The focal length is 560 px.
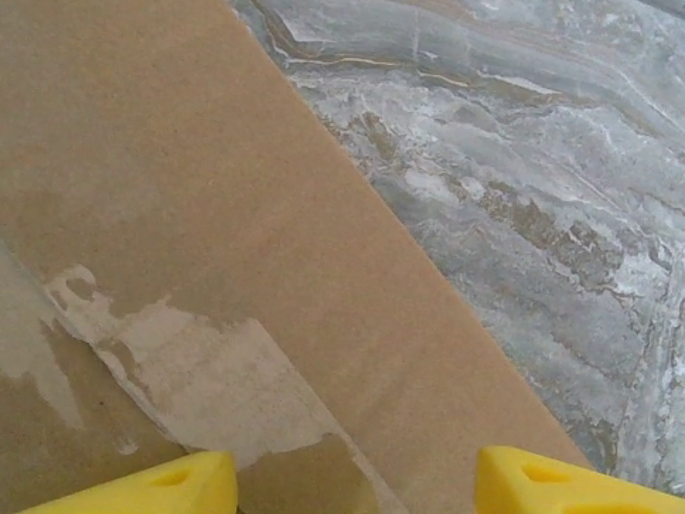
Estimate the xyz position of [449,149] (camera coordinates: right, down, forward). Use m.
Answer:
(0.066, -0.066, 0.344)

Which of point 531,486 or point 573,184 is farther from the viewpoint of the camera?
point 573,184

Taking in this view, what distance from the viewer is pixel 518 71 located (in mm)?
383

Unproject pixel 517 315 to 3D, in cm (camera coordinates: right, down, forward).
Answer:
(10.7, 3.6, 33.9)

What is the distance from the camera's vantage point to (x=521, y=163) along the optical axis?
366mm

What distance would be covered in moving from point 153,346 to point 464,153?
287 mm

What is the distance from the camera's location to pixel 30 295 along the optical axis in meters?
0.09

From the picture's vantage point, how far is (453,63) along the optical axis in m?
0.36

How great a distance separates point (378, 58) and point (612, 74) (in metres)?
0.20

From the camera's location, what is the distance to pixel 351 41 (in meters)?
0.33

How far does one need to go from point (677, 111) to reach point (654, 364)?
21.1cm

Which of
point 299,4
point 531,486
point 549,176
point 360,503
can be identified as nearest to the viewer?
point 531,486

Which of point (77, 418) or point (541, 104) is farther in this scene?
point (541, 104)

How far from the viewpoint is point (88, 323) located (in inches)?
3.66

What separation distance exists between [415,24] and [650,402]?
0.966 ft

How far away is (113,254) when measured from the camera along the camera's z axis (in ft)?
0.32

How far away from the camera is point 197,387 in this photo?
0.10 meters

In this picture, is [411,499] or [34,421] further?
[411,499]

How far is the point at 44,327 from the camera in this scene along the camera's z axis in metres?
0.09

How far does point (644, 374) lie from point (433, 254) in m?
0.18

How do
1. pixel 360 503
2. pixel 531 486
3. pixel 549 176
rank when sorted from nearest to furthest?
1. pixel 531 486
2. pixel 360 503
3. pixel 549 176

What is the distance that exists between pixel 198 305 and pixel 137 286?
11mm

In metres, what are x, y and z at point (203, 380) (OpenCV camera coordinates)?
(-0.025, 0.022, 0.097)
